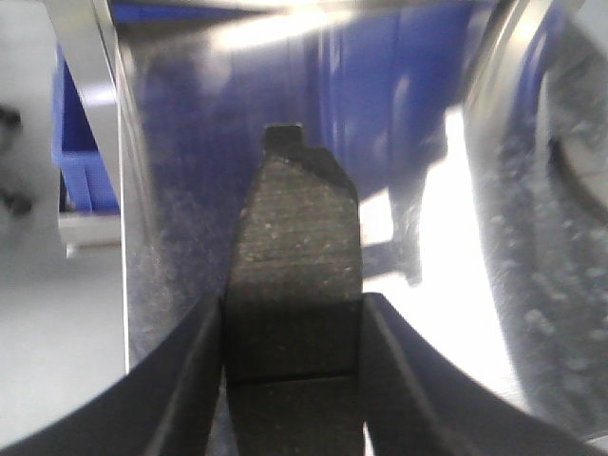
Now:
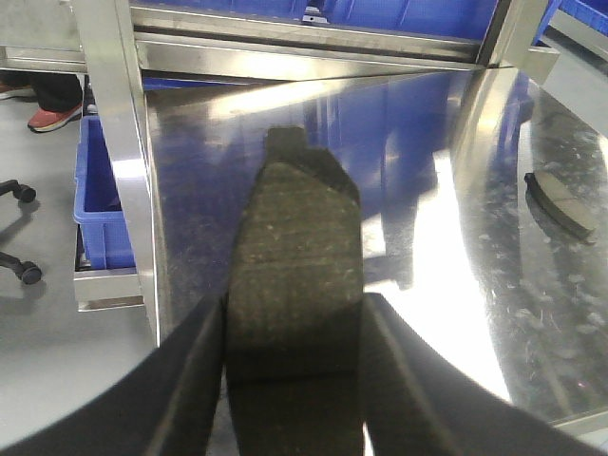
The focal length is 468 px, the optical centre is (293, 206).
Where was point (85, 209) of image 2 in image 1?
[64, 149]
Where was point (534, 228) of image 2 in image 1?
[554, 209]
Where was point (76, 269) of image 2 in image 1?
[60, 209]
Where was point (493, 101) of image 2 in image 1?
[519, 39]
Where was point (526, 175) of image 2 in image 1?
[550, 141]
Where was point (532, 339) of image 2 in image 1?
[541, 347]
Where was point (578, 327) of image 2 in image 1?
[591, 332]
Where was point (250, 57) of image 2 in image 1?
out of view
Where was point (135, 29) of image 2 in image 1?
out of view
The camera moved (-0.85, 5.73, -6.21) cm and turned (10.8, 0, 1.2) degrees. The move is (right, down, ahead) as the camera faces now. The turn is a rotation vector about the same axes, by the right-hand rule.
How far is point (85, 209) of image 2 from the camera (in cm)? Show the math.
Same point in image 1: (64, 149)
Lens distortion: small
Without the rotation = (64, 149) rotated by (-10.8, 0, -1.2) degrees = (65, 242)
Disparity in y = 242 - 209 = 33 px
Pixels from centre = 242 - 206 = 36 px
Depth = (focal length × move down - pixels from centre × move ahead) / disparity = (468 × 5.73 - 36 × (-6.21)) / 33 = (2681.64 - (-223.56)) / 33 = 2905.2 / 33 = 88.0 cm
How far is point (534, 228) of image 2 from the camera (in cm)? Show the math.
Same point in image 1: (554, 209)
Lens distortion: small
Without the rotation = (554, 209) rotated by (-10.8, 0, -1.2) degrees = (560, 293)
Disparity in y = 293 - 228 = 65 px
Pixels from centre = 293 - 206 = 87 px
Depth = (focal length × move down - pixels from centre × move ahead) / disparity = (468 × 5.73 - 87 × (-6.21)) / 65 = (2681.64 - (-540.27)) / 65 = 3221.91 / 65 = 49.6 cm
